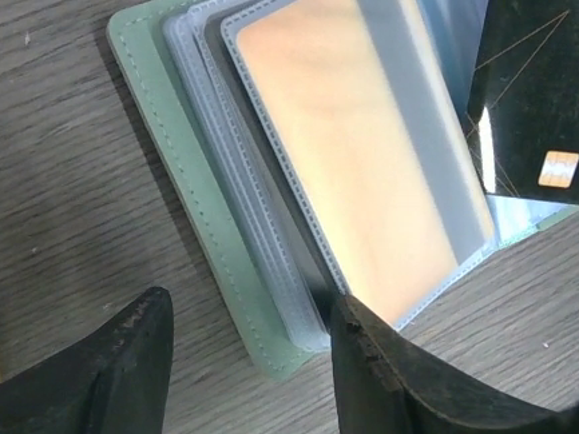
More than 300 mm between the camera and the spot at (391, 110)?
No
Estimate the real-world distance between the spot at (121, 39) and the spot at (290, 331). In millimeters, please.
About 85 mm
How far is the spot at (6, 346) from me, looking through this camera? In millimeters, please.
About 141 mm
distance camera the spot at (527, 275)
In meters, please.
About 0.196 m
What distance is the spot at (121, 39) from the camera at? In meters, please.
About 0.137 m
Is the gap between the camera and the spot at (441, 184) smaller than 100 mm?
No
